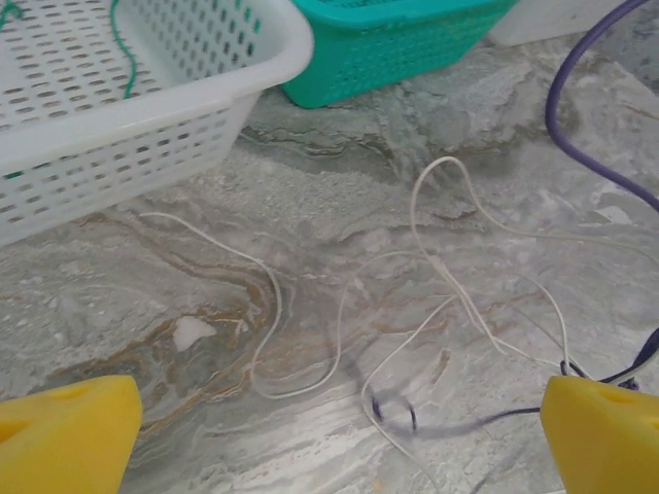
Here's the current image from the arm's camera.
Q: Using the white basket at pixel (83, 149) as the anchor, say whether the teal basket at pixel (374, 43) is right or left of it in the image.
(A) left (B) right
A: B
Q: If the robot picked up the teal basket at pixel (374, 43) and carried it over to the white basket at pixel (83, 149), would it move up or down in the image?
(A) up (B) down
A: B
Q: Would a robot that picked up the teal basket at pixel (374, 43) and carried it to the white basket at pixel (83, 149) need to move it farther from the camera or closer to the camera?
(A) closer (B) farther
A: A
